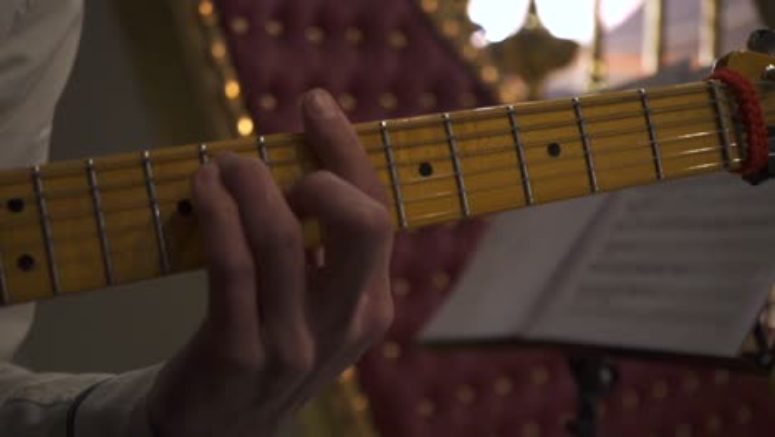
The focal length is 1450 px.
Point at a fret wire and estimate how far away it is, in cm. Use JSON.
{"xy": [45, 229], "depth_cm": 57.3}
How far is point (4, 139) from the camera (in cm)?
76.1
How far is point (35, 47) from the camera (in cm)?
75.7
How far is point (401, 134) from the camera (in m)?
0.63
